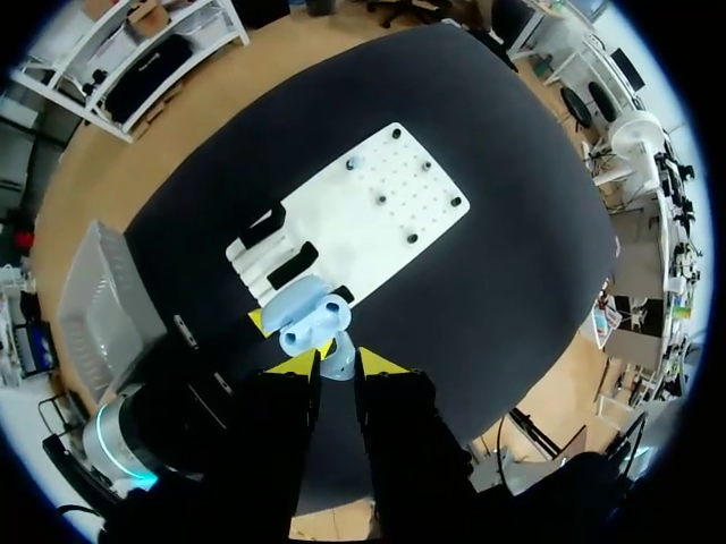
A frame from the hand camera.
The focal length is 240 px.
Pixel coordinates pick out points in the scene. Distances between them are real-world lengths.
The point at <227, 257> and the point at <515, 271> sit about 407mm from each other.
The distance from the camera to the point at <327, 112> is 300mm.
The 3D distance between the point at <294, 239> and the point at <538, 324> comes to 392mm.
